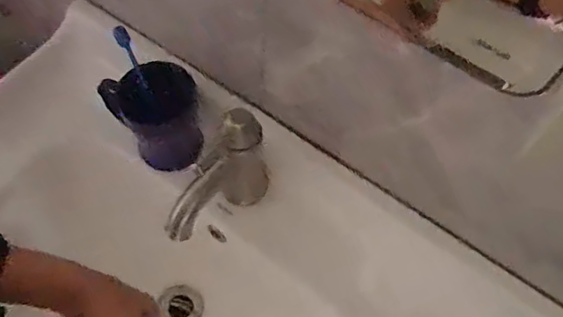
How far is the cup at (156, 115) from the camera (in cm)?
68.8
